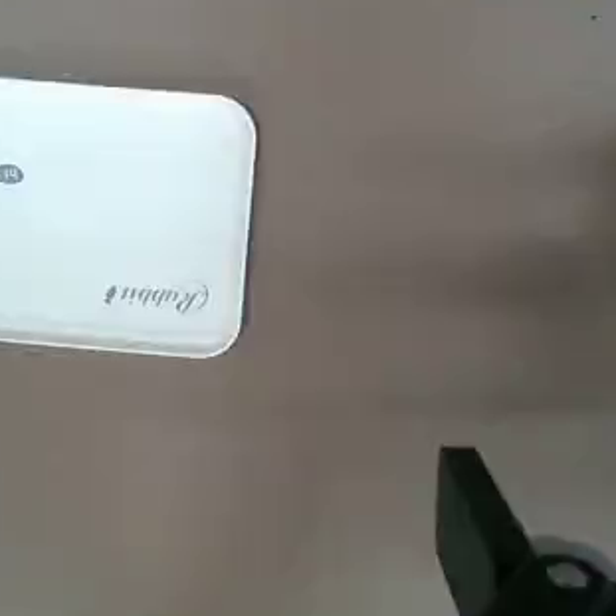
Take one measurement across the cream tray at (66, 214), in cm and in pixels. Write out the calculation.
Actual size ≈ 22.2 cm
Opposite edges: (49, 345), (69, 84)
Size in the image = √((69 − 49)² + (345 − 84)²) = 262 px
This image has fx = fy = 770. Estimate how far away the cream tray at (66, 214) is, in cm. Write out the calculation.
Distance from the camera = focal length × actual size ÷ size in the image = 770 × 22.2 ÷ 262 = 65.2 cm
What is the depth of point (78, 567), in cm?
70.1
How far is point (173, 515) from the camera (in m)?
0.69
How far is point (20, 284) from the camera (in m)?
0.65
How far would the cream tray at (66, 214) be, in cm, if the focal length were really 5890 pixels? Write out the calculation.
Distance from the camera = focal length × actual size ÷ size in the image = 5890 × 22.2 ÷ 262 = 499.1 cm
